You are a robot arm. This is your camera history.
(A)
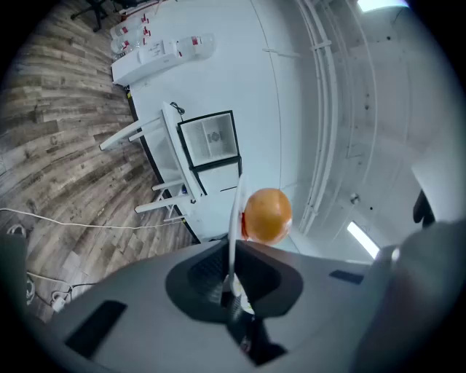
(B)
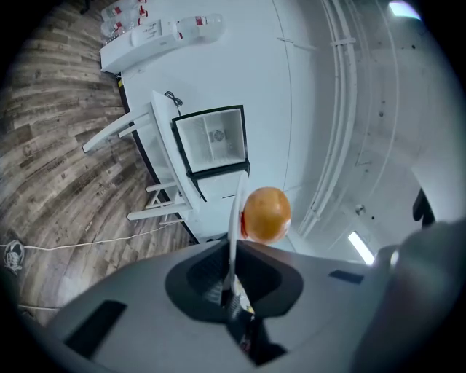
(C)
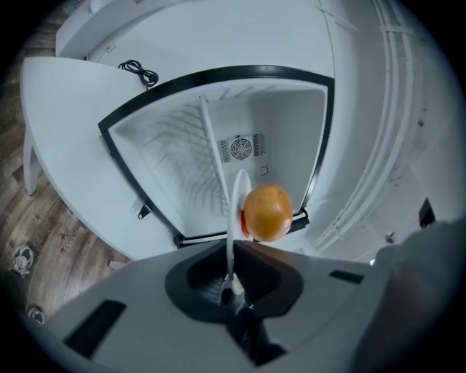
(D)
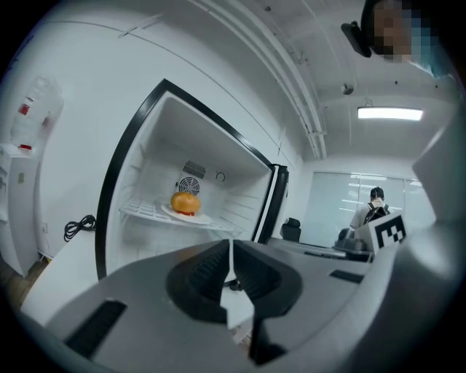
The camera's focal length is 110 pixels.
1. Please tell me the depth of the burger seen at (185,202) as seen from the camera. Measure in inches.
11.0 inches
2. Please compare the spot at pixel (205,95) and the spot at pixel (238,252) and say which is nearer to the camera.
the spot at pixel (238,252)
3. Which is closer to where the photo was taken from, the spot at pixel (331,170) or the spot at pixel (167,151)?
the spot at pixel (167,151)
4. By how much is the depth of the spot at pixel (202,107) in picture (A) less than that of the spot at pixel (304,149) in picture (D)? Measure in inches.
52.9 inches
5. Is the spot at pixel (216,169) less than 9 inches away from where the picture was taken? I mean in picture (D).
no
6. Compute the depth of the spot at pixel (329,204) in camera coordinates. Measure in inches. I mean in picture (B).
70.8 inches
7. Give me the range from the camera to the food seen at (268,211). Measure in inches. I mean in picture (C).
5.0 inches
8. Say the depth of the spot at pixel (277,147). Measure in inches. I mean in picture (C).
15.1 inches
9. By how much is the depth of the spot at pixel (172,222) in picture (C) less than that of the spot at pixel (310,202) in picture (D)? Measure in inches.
79.7 inches
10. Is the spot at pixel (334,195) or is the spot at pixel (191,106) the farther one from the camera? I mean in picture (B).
the spot at pixel (334,195)
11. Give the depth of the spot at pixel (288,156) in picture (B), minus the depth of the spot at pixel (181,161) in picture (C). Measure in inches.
50.6 inches
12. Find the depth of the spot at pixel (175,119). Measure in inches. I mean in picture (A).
30.6 inches
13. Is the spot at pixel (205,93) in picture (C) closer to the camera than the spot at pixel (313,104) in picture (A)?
yes
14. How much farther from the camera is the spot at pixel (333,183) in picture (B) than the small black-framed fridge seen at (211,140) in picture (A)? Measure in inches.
15.6 inches
